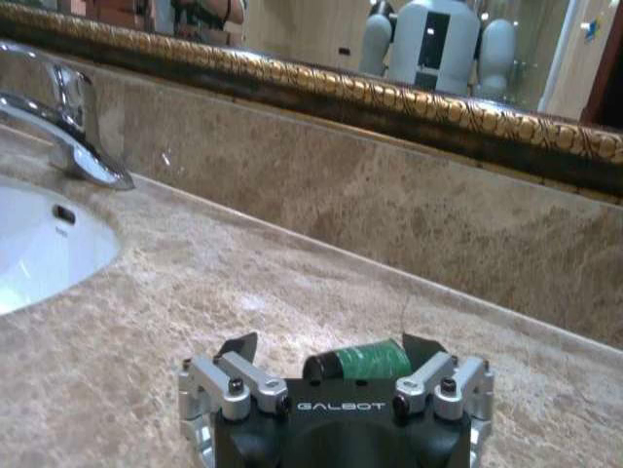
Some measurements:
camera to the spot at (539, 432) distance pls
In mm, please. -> 231mm
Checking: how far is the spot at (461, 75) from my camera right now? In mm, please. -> 1038mm
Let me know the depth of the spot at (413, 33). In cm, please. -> 106.9cm
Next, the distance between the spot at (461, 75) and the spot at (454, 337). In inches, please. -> 36.7in
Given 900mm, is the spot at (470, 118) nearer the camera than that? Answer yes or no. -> Yes
